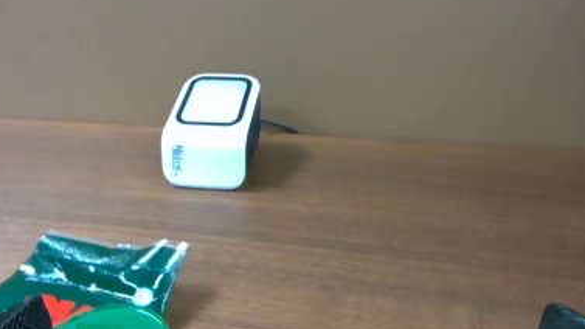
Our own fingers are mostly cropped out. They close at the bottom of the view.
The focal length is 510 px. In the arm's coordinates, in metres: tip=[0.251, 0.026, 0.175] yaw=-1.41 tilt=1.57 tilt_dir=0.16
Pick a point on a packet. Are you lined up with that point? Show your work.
Packet: at (86, 275)
Where the gripper would land, going straight down: below the picture
Gap right in the picture ≈ -0.159 m
Gap up in the picture ≈ 0.229 m
Picture right, in the arm's axes = (cos(yaw), sin(yaw)) = (cos(-1.41), sin(-1.41)) = (0.160, -0.987)
Picture up, in the arm's axes = (-sin(yaw), cos(yaw)) = (0.987, 0.160)
Move = gap right × picture right + gap up × picture up = -0.159 × (0.160, -0.987) + 0.229 × (0.987, 0.160) = (0.201, 0.194) m
Goal = tip + move = (0.251, 0.026) + (0.201, 0.194) = (0.452, 0.220) m
Length of the move = √(0.201² + 0.194²) = 0.279 m
Lined up (within 0.02 m)? 0.279 ≥ 0.02, so no
